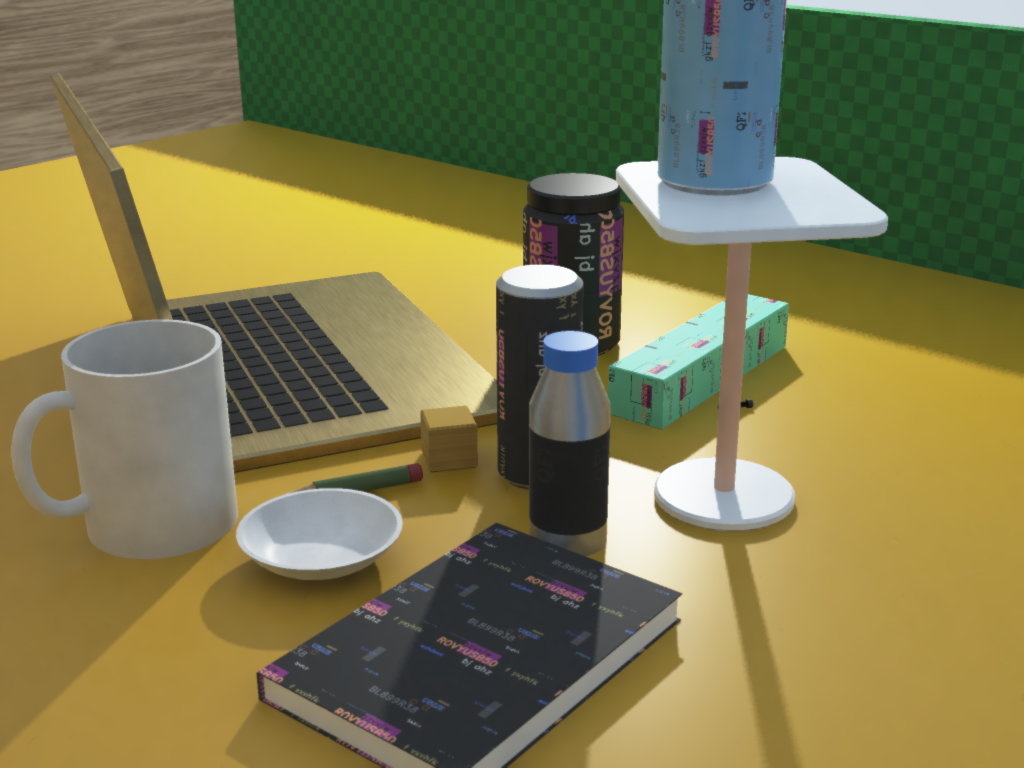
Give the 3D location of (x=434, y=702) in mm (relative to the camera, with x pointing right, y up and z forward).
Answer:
(-36, -146, 614)

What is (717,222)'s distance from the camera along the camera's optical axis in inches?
27.29

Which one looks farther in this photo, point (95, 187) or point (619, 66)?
point (619, 66)

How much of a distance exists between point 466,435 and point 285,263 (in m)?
0.471

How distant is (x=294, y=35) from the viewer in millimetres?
1734

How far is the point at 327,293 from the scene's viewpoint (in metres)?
1.149

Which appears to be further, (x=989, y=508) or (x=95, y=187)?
(x=95, y=187)

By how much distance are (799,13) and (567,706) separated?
832 mm

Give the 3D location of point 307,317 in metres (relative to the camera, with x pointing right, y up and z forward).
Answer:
(-0.167, 0.054, 1.092)

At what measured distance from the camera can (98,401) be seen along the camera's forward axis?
73.0 centimetres

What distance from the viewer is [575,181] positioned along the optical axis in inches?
40.44

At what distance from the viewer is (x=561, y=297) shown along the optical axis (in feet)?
2.588

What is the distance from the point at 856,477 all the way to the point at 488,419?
249mm

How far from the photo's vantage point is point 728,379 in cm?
79.1

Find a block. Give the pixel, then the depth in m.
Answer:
[449, 438], 0.856 m

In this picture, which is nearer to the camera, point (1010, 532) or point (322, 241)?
point (1010, 532)

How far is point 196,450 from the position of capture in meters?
0.754

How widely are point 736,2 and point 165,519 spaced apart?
1.384 feet

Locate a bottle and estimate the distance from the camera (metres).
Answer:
(569, 446), 0.736 metres
